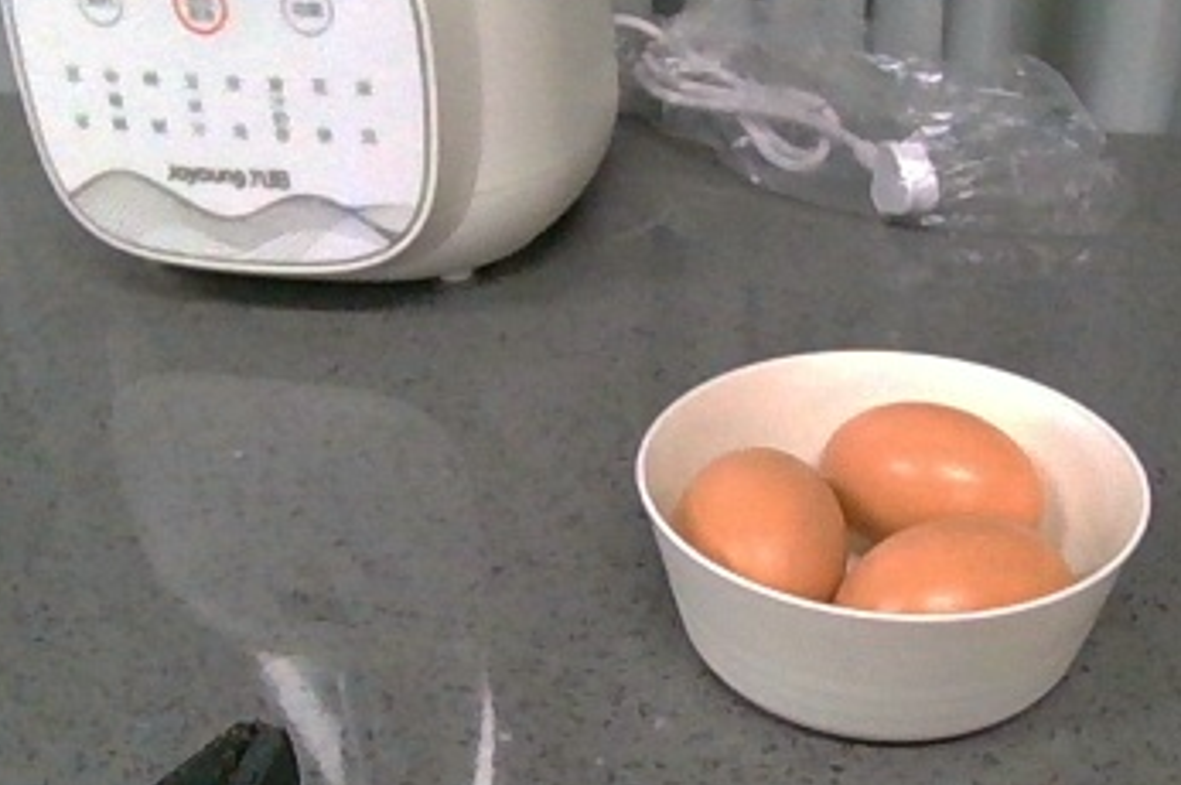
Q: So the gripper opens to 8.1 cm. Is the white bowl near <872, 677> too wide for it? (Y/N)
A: Y
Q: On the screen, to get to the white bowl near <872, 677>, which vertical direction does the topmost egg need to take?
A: down
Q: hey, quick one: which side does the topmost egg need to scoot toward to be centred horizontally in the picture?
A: left
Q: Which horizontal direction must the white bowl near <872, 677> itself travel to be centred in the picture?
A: left
